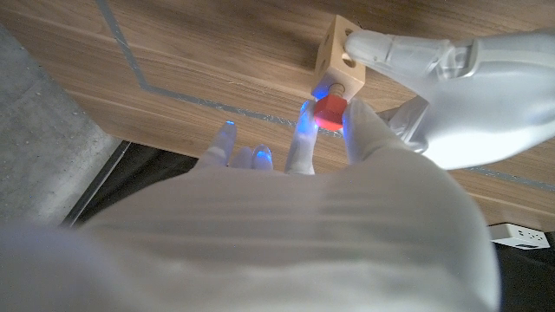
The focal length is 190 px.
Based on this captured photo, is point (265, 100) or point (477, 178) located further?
point (477, 178)

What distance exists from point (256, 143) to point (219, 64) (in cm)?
20.6

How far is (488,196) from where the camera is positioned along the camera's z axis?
527mm

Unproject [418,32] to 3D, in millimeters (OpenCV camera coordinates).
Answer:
(175, -153, 245)

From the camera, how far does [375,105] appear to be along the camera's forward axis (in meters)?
0.34

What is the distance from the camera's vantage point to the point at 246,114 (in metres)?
0.42

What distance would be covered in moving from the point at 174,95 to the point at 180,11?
0.567ft

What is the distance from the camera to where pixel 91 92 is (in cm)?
44.4

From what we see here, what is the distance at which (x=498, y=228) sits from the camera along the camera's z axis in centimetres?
64.9

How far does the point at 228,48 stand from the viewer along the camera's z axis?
0.30 m

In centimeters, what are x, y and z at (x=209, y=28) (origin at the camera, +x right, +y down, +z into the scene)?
(-10.5, -18.3, 28.4)

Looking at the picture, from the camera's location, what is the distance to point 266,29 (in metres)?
0.27

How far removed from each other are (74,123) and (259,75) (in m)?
0.55

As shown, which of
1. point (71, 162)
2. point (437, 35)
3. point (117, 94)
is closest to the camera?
point (437, 35)

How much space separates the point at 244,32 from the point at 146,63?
209 millimetres

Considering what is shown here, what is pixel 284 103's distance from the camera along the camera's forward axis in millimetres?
377

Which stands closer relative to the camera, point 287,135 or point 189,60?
point 189,60
